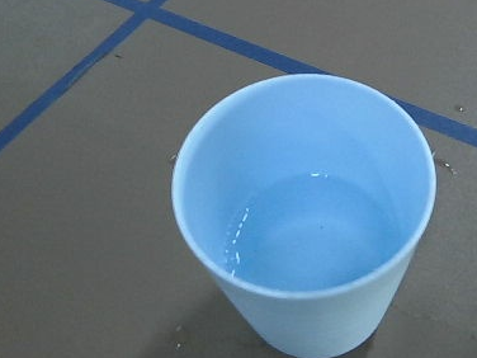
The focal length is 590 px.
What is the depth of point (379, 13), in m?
0.335
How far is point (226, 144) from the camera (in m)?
0.199
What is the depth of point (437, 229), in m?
0.247
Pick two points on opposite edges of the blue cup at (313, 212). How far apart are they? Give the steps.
True span: about 7.7 cm
Edges: (181, 147), (408, 260)
Apparent span = sqrt((408 - 181)^2 + (260 - 147)^2) = 254 px
